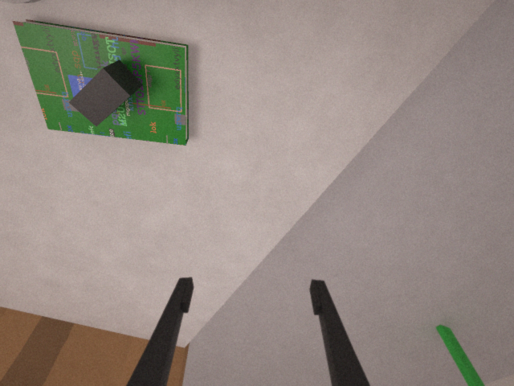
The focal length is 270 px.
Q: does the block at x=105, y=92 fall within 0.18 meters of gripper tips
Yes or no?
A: no
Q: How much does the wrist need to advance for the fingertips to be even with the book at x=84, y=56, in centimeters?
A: 23.3 centimeters
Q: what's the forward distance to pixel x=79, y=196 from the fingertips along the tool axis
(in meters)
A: 0.257 meters
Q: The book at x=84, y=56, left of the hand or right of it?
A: left
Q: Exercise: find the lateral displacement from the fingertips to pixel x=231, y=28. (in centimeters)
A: 2.6 centimeters to the left
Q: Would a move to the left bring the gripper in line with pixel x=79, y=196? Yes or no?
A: yes
